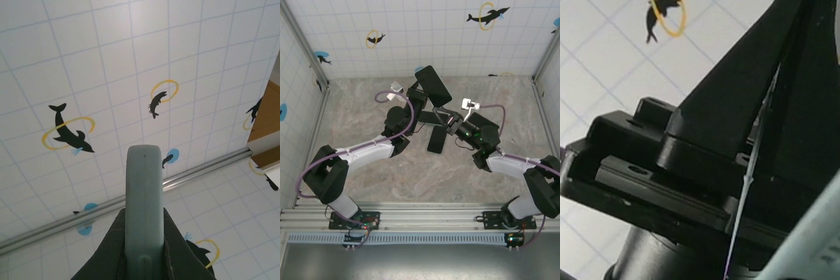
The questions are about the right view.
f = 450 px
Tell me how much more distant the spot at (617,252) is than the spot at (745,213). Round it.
approximately 0.59m
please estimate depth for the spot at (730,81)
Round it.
approximately 0.12m
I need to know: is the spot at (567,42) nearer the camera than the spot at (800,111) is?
no
